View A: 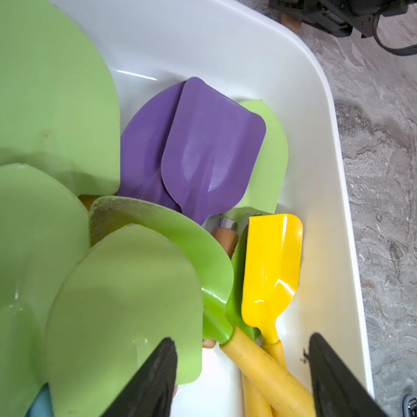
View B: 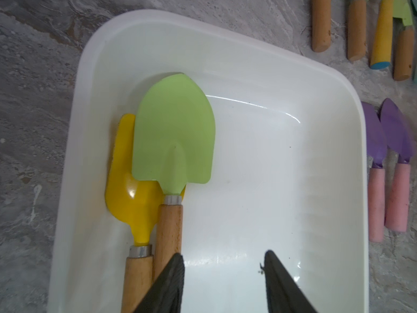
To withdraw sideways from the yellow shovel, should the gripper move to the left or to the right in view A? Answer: left
